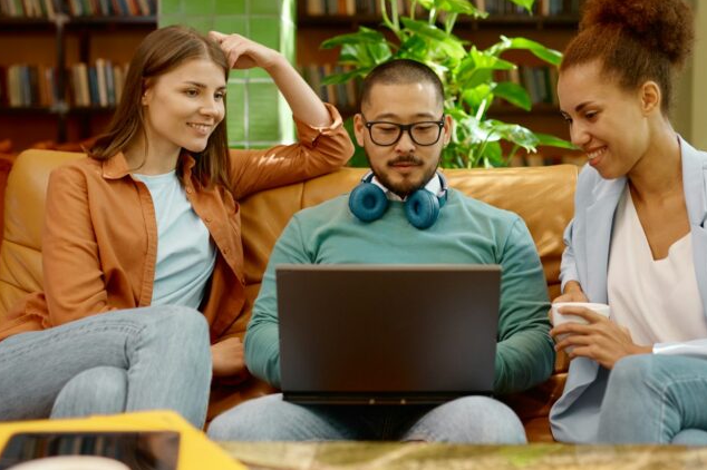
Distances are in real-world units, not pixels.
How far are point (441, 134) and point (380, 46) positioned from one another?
1.09 meters

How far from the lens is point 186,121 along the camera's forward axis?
1.85m

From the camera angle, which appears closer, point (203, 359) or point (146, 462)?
point (146, 462)

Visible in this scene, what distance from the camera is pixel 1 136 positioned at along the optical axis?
230 inches

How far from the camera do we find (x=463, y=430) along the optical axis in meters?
1.37

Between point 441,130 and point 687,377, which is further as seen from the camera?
point 441,130

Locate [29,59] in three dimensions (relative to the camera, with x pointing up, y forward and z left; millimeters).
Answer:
(1081, 5829, 1987)

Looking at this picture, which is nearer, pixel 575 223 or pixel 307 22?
pixel 575 223

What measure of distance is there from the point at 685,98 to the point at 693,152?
3.38 meters

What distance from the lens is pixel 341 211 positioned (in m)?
1.85

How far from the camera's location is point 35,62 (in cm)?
582

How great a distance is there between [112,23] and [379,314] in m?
4.70

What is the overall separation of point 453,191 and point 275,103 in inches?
63.2

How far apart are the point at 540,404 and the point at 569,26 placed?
13.0 feet

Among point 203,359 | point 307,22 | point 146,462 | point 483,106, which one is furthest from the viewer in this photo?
point 307,22

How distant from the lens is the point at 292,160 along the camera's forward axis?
6.58 feet

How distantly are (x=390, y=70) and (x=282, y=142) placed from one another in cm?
164

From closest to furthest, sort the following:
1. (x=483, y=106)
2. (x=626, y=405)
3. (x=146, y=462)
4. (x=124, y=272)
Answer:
(x=146, y=462) → (x=626, y=405) → (x=124, y=272) → (x=483, y=106)

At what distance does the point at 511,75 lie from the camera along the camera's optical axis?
5280mm

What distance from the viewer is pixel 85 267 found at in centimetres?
173

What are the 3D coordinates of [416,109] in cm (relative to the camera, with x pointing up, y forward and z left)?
(24, 177, -12)

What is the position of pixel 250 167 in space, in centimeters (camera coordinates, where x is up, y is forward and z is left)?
(14, 201, 22)

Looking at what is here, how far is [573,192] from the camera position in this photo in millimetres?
1975
